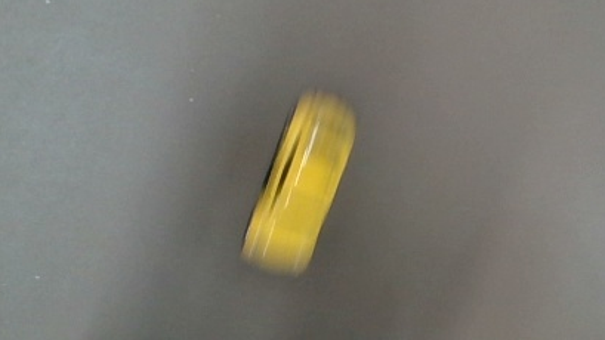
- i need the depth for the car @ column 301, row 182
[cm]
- It's roughly 37.0 cm from the lens.
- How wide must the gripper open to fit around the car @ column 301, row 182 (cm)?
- I'd say 4.9 cm.
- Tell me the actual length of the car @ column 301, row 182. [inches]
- I'd guess 5.2 in.
